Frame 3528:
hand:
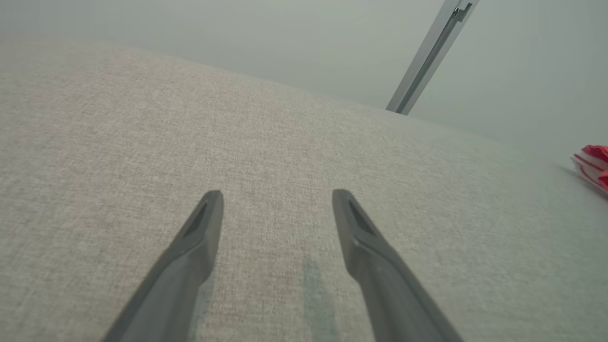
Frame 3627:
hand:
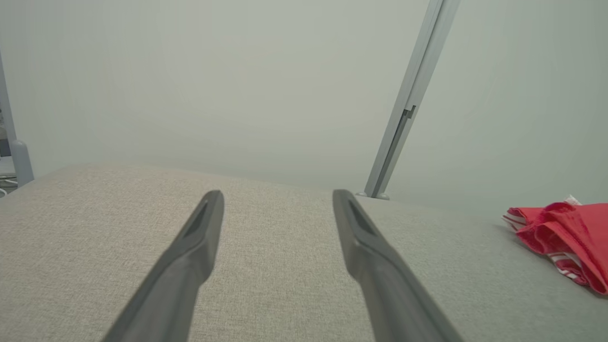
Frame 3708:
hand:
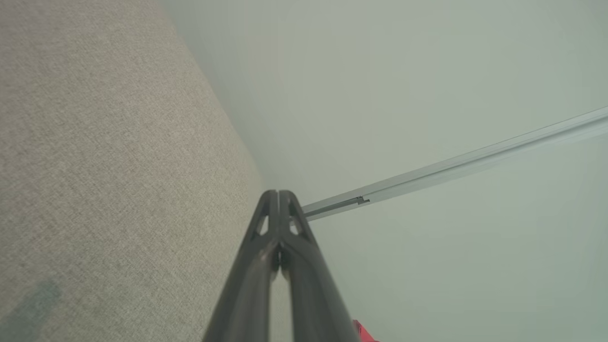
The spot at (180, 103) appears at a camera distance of twenty-eight centimetres.
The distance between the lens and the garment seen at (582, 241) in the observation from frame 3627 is thirty-nine centimetres.
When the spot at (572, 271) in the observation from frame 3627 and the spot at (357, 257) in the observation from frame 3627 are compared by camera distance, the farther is the spot at (572, 271) in the observation from frame 3627.
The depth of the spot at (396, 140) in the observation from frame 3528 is twenty-seven centimetres.
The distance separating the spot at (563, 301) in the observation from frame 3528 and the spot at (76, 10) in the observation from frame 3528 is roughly seventy-five centimetres.
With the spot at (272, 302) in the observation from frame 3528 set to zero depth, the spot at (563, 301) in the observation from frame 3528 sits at five centimetres.
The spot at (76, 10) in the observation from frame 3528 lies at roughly forty-seven centimetres from the camera.
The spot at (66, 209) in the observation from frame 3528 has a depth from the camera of eleven centimetres.
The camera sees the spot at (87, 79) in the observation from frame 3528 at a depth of twenty centimetres.
